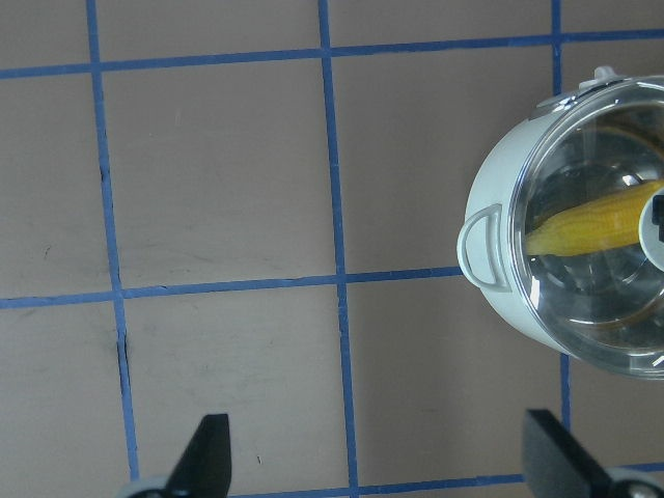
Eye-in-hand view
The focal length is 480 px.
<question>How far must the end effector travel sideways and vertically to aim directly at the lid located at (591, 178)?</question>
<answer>9.3 in to the right and 3.7 in up.</answer>
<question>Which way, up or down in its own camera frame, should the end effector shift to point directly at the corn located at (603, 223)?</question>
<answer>Up.</answer>
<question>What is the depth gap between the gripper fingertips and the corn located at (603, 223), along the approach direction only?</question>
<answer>10.5 in.</answer>
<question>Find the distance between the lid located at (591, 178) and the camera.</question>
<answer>18.4 in.</answer>
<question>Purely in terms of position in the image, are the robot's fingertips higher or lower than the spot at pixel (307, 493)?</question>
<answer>Higher.</answer>
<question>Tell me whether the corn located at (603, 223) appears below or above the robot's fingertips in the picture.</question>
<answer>Above.</answer>
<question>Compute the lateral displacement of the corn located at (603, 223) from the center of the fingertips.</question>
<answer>8.8 in to the right.</answer>
